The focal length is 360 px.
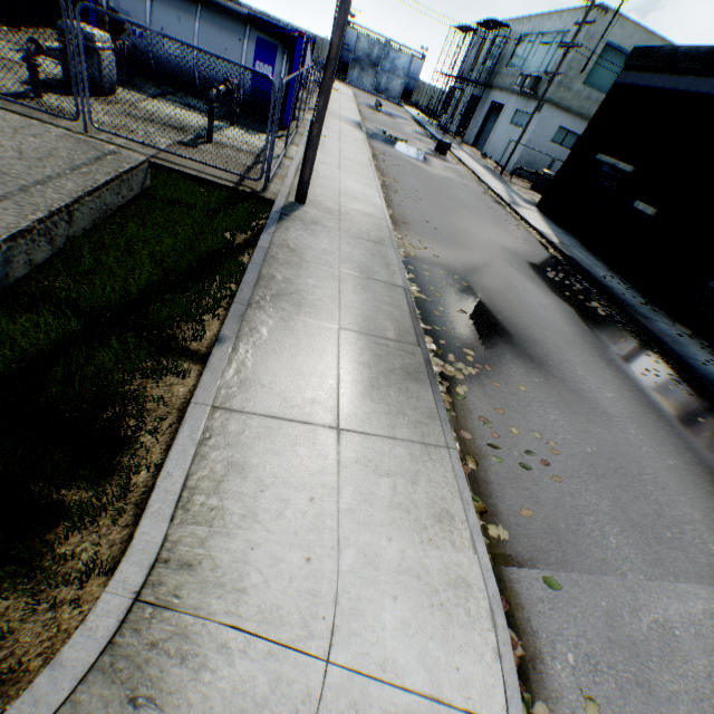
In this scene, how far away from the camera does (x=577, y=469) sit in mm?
4980

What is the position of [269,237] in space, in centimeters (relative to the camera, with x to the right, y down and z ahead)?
(-166, -228, 678)

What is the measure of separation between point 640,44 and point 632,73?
15.1 meters

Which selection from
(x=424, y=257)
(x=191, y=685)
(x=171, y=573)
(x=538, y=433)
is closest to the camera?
(x=191, y=685)

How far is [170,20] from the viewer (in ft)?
39.7

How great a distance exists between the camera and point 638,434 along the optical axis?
617cm

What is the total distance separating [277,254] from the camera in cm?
636

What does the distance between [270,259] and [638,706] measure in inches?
268

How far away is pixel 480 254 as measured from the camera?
10.9m

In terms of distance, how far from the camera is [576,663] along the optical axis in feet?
10.1

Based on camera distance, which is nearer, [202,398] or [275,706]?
[275,706]

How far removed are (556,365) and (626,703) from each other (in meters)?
5.23

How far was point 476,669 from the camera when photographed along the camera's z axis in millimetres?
2639

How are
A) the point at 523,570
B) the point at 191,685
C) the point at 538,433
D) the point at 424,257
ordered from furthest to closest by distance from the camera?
the point at 424,257, the point at 538,433, the point at 523,570, the point at 191,685

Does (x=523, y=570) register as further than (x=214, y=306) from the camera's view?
No

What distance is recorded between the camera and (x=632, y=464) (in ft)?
17.9

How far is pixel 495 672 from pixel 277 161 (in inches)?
470

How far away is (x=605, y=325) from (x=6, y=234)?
39.8ft

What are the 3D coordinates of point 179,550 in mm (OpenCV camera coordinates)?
(-1294, 1407, 2596)

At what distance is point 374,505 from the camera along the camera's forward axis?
3.35m

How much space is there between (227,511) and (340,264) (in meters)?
5.06

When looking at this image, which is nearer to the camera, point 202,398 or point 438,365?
point 202,398

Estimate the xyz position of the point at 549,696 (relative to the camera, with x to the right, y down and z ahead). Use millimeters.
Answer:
(1530, 2700, 2838)
